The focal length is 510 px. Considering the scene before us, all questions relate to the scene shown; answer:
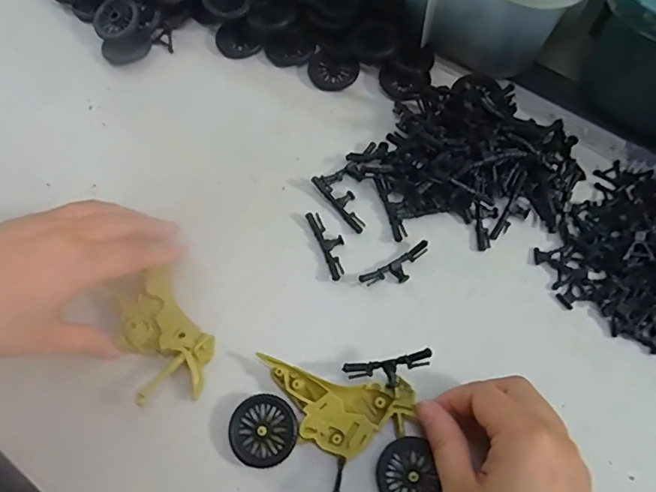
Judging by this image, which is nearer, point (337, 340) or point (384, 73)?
point (337, 340)

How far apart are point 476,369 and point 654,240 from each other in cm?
13.1

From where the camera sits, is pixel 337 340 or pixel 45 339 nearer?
pixel 45 339

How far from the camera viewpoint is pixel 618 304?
0.30 m

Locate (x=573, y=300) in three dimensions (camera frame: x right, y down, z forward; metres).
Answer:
(0.151, 0.033, 0.313)

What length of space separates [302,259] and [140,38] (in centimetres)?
22.3

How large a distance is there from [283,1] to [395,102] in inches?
4.56

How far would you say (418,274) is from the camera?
0.32 metres

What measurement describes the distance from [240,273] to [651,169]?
282mm

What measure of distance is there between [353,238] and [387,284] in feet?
0.12

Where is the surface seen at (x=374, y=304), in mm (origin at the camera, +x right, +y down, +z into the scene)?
(28, 36, 315)

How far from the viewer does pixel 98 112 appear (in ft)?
1.25

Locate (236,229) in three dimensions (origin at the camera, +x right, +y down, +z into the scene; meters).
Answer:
(-0.060, -0.011, 0.332)

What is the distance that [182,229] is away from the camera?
333 mm

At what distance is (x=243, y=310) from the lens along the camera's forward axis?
31.3 centimetres

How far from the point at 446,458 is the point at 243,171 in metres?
0.22

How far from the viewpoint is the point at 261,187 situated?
0.35 metres

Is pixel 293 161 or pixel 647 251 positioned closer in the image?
pixel 647 251

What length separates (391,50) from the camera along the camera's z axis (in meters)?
0.37

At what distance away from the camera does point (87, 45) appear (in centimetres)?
39.8

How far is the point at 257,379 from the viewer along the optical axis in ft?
0.97

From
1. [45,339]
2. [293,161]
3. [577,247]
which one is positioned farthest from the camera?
[293,161]

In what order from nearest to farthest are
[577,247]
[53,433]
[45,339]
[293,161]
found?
[45,339] → [53,433] → [577,247] → [293,161]
